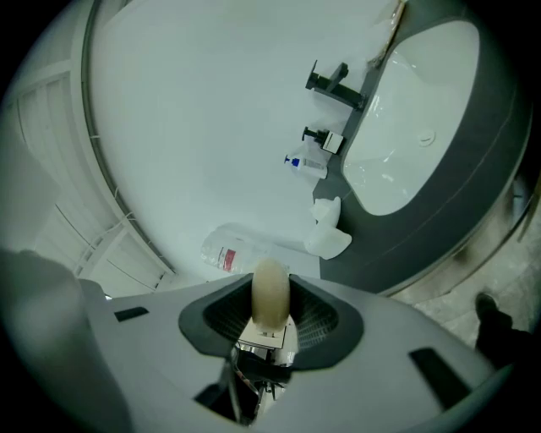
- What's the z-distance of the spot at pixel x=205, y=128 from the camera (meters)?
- 0.469 meters
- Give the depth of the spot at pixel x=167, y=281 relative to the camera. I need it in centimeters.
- 241.5 centimeters
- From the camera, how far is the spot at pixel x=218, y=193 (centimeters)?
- 71.1 centimeters
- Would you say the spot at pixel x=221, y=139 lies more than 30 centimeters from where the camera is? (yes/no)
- yes
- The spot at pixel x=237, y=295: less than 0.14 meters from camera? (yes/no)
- yes
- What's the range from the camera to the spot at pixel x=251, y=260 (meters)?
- 0.855 meters
